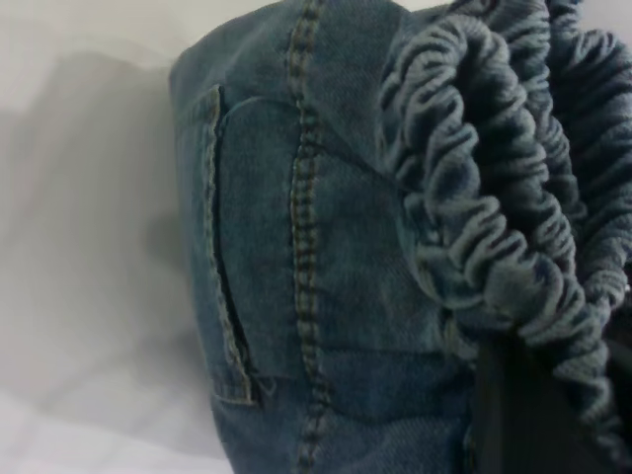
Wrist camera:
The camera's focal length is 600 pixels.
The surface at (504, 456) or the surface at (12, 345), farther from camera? the surface at (12, 345)
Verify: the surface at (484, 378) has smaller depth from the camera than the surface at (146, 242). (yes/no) yes
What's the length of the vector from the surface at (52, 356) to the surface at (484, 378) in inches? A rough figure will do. 9 inches
